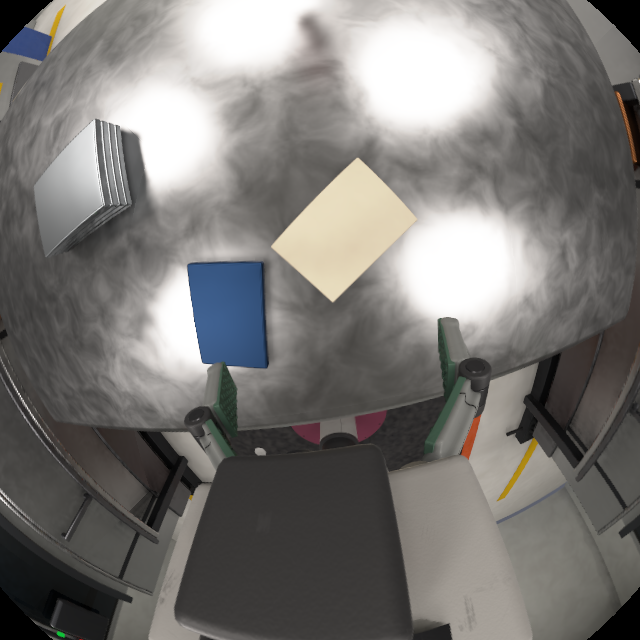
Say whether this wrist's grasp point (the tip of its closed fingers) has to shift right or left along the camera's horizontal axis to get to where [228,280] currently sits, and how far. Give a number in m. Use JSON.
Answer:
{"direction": "left", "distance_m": 0.105}

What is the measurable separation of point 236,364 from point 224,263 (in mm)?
124

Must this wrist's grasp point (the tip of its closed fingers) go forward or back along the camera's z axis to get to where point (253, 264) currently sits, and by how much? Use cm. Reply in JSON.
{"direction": "forward", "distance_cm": 9.1}

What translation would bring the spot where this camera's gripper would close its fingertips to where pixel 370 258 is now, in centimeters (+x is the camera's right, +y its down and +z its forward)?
(4.5, -8.8, 9.6)

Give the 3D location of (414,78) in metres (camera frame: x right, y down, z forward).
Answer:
(0.104, -0.265, 0.170)

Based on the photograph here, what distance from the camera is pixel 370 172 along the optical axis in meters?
0.22

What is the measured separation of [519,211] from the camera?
22.3cm

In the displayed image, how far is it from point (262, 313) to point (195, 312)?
0.272 ft

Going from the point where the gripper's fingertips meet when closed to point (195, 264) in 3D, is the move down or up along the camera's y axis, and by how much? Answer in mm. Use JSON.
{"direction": "up", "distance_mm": 85}

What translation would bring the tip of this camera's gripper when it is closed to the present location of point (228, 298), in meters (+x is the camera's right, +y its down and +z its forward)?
(-0.107, -0.047, 0.106)

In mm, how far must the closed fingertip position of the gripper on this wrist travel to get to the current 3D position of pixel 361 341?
144

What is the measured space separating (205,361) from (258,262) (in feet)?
0.48

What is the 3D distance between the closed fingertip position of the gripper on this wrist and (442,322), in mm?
72

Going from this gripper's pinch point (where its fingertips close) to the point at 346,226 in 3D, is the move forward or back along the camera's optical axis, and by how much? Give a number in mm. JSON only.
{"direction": "forward", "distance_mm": 84}

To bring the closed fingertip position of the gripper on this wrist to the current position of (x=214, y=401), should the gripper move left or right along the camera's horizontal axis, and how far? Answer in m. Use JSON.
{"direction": "left", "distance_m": 0.061}

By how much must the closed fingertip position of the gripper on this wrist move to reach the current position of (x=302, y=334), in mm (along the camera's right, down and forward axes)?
(-28, -7, 135)

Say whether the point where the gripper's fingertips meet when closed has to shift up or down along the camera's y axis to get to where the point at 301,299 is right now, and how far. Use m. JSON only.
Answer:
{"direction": "up", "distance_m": 0.046}

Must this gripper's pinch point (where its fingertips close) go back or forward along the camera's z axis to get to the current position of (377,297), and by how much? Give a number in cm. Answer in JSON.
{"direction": "forward", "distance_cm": 11.6}

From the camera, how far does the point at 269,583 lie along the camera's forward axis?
0.02 meters

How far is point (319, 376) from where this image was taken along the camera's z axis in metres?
0.31
